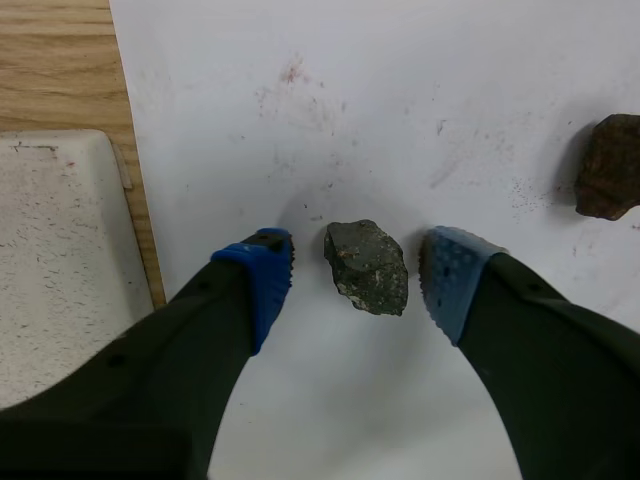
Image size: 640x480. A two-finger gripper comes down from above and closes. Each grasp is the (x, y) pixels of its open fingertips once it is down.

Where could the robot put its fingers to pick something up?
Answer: [[293, 277], [439, 248]]

